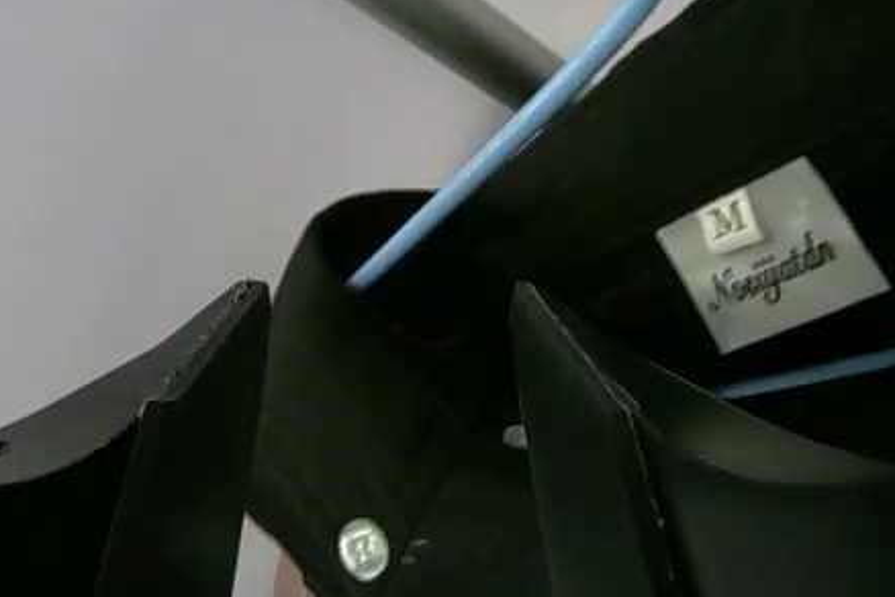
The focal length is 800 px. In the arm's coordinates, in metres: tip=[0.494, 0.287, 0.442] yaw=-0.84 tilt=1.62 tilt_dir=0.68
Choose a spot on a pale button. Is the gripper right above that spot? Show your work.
Pale button: pixel (364, 548)
Where the gripper would land: (399, 307)
Gap right in the picture ≈ -0.033 m
Gap up in the picture ≈ -0.031 m
Picture right, in the arm's axes = (cos(yaw), sin(yaw)) = (cos(-0.84), sin(-0.84)) = (0.667, -0.745)
Picture up, in the arm's axes = (-sin(yaw), cos(yaw)) = (0.745, 0.667)
Move = gap right × picture right + gap up × picture up = -0.033 × (0.667, -0.745) + (-0.031) × (0.745, 0.667) = (-0.045, 0.004) m
Target = tip + move = (0.494, 0.287) + (-0.045, 0.004) = (0.449, 0.291) m
Length of the move = √((-0.045)² + 0.004²) = 0.045 m
Lined up (within 0.02 m)? 0.045 ≥ 0.02, so no
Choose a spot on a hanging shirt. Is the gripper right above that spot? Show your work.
Hanging shirt: pixel (407, 393)
Where the gripper would land: (399, 307)
Gap right in the picture ≈ -0.009 m
Gap up in the picture ≈ -0.011 m
Picture right, in the arm's axes = (cos(yaw), sin(yaw)) = (cos(-0.84), sin(-0.84)) = (0.667, -0.745)
Picture up, in the arm's axes = (-sin(yaw), cos(yaw)) = (0.745, 0.667)
Move = gap right × picture right + gap up × picture up = -0.009 × (0.667, -0.745) + (-0.011) × (0.745, 0.667) = (-0.014, -0.001) m
Target = tip + move = (0.494, 0.287) + (-0.014, -0.001) = (0.480, 0.286) m
Length of the move = √((-0.014)² + (-0.001)²) = 0.014 m
Lined up (within 0.02 m)? 0.014 < 0.02, so yes
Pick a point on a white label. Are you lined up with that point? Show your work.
White label: pixel (767, 254)
Where the gripper would land: (399, 307)
Gap right in the picture ≈ 0.054 m
Gap up in the picture ≈ -0.001 m
Picture right, in the arm's axes = (cos(yaw), sin(yaw)) = (cos(-0.84), sin(-0.84)) = (0.667, -0.745)
Picture up, in the arm's axes = (-sin(yaw), cos(yaw)) = (0.745, 0.667)
Move = gap right × picture right + gap up × picture up = 0.054 × (0.667, -0.745) + (-0.001) × (0.745, 0.667) = (0.035, -0.041) m
Target = tip + move = (0.494, 0.287) + (0.035, -0.041) = (0.529, 0.246) m
Length of the move = √(0.035² + (-0.041)²) = 0.054 m
Lined up (within 0.02 m)? 0.054 ≥ 0.02, so no
